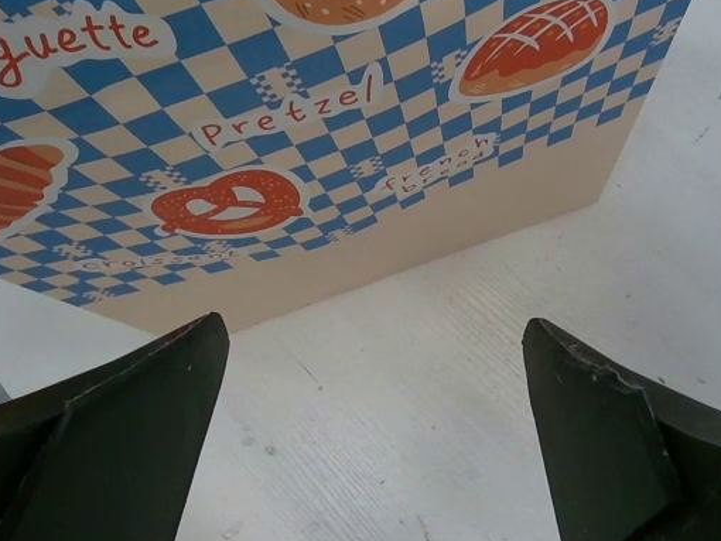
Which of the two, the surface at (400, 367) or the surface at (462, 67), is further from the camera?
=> the surface at (400, 367)
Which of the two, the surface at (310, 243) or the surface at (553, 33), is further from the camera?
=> the surface at (310, 243)
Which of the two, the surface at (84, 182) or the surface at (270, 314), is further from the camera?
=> the surface at (270, 314)
